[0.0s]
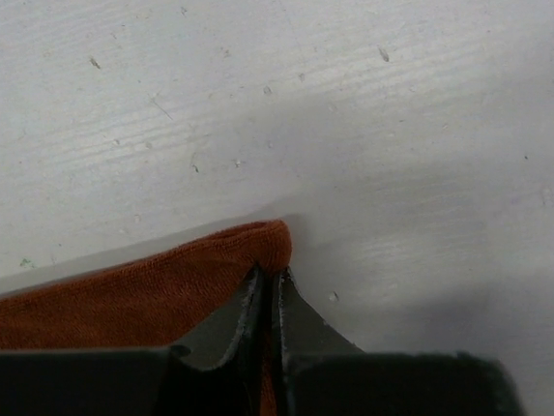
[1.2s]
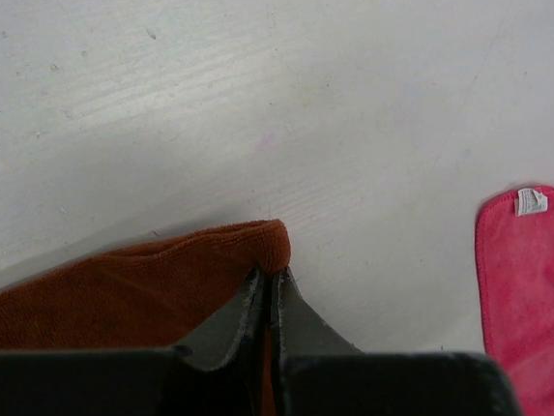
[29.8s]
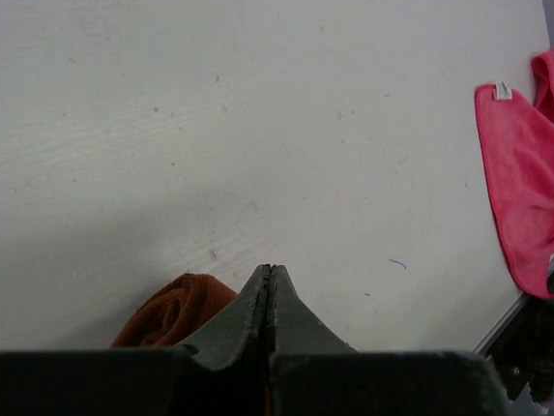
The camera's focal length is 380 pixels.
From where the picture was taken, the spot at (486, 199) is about 40.7 centimeters away.
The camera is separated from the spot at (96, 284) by 18.9 centimeters.
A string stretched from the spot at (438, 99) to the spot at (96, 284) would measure 33.6 centimeters.
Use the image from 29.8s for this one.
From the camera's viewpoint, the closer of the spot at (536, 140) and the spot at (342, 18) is the spot at (342, 18).
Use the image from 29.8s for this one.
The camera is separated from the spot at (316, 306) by 26.7 centimeters.
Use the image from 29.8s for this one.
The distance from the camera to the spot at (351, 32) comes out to 29.8 centimeters.
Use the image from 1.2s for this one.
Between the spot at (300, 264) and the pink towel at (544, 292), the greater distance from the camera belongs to the pink towel at (544, 292).
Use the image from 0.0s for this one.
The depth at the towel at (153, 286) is 15.8 centimeters.
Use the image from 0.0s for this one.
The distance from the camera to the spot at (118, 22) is 14.0 centimeters.
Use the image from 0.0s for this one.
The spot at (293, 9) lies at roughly 13.3 centimeters from the camera.
